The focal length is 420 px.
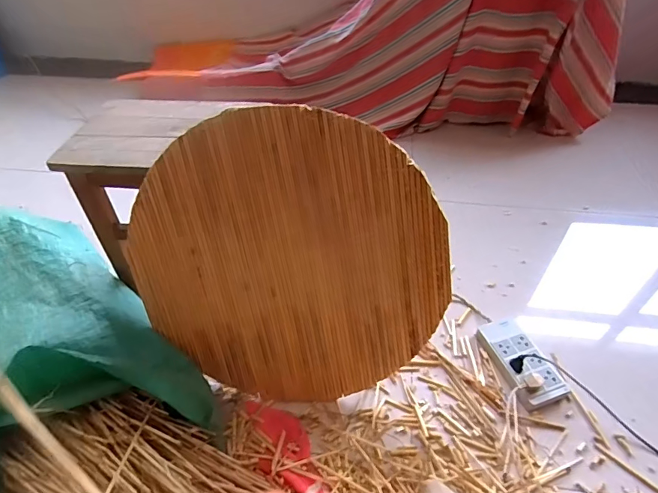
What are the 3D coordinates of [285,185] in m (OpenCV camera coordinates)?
(-0.072, -0.100, 0.690)

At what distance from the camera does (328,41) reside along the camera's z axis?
61.83 inches

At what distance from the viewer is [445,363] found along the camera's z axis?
0.938 metres

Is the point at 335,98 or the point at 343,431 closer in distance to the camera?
the point at 343,431

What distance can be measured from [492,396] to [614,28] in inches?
50.19

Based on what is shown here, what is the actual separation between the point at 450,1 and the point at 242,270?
115.7 cm

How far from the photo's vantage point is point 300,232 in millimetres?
718

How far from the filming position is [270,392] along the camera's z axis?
87.4 centimetres

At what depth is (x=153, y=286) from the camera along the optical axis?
0.770 metres

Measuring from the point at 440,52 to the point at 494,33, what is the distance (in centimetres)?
18.1

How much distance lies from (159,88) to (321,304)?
141.2cm

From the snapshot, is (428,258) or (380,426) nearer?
(428,258)

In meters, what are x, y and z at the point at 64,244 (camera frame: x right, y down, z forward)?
(-0.602, -0.004, 0.954)

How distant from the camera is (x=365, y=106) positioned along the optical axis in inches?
65.16

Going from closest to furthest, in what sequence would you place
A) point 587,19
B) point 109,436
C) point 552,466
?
point 109,436
point 552,466
point 587,19

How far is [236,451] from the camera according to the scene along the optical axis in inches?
30.83

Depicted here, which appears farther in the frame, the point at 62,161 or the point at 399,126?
the point at 399,126

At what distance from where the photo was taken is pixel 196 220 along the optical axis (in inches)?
28.32

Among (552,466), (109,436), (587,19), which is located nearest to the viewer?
(109,436)

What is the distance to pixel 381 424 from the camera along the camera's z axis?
0.843 metres

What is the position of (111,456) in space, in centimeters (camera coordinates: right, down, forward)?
(-35.0, 33.8, 67.5)

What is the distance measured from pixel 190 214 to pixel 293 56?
3.831 feet

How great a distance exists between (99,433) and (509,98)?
157.7 cm
